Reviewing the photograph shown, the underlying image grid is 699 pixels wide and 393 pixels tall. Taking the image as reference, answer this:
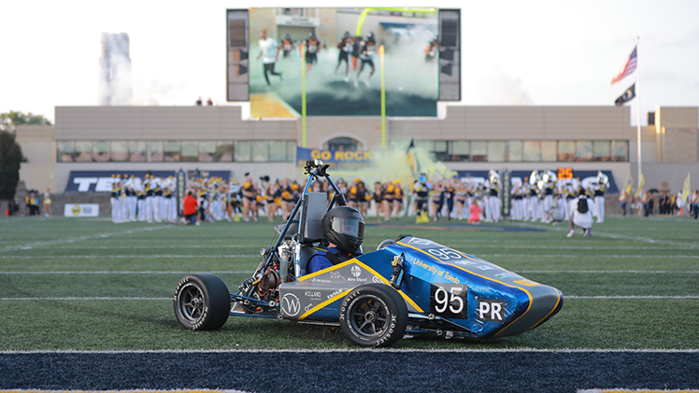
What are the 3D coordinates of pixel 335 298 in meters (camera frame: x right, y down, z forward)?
(-0.11, 0.84, 5.38)

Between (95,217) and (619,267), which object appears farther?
(95,217)

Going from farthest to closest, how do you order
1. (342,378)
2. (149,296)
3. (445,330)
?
(149,296) > (445,330) > (342,378)

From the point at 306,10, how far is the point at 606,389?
5356 centimetres

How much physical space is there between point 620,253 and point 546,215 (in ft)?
62.6

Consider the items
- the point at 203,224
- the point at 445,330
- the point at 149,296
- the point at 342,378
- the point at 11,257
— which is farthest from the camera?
the point at 203,224

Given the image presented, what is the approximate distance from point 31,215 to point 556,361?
5296 centimetres

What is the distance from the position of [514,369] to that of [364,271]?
60.3 inches

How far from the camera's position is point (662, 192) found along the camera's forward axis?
56.7 metres

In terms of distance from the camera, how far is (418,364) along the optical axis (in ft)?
14.9

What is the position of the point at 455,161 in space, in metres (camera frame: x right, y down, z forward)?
(9.59, -3.12, 58.62)

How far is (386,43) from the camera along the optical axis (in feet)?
180

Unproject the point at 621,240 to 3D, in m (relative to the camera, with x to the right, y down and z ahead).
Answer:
(7.39, 1.19, 17.61)

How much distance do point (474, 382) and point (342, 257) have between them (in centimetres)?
226

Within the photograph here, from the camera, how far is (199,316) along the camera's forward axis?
19.5 feet

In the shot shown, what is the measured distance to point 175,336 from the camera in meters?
5.53

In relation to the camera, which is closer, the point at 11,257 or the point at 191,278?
the point at 191,278

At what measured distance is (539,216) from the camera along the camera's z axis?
34.8 meters

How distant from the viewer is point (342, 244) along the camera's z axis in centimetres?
595

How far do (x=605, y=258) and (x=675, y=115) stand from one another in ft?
191

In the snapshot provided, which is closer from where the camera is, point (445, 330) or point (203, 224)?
point (445, 330)

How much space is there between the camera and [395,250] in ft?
17.6

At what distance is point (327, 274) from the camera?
5625 mm
